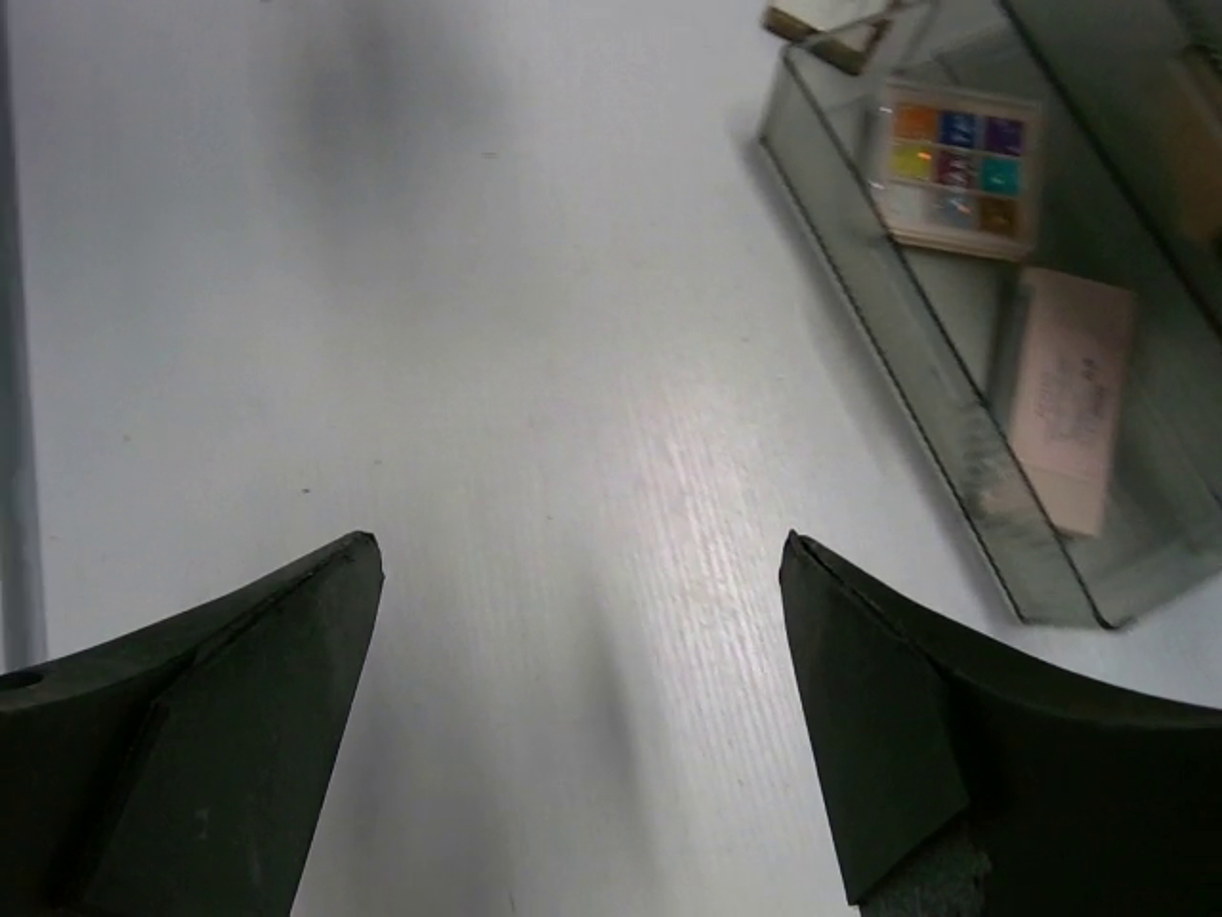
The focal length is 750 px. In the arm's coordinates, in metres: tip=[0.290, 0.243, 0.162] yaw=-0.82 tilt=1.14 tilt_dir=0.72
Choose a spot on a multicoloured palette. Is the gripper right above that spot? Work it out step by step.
Multicoloured palette: at (957, 151)
Where the gripper would land: (574, 607)
Gap right in the image ≈ 0.161 m
Gap up in the image ≈ 0.192 m
Image right, in the arm's axes = (cos(yaw), sin(yaw)) = (cos(-0.82), sin(-0.82)) = (0.682, -0.731)
Image up, in the arm's axes = (-sin(yaw), cos(yaw)) = (0.731, 0.682)
Move = gap right × image right + gap up × image up = 0.161 × (0.682, -0.731) + 0.192 × (0.731, 0.682) = (0.250, 0.013) m
Goal = tip + move = (0.290, 0.243) + (0.250, 0.013) = (0.540, 0.256) m
Distance to move = √(0.250² + 0.013²) = 0.250 m
Lined up (within 0.02 m)? 0.250 ≥ 0.02, so no
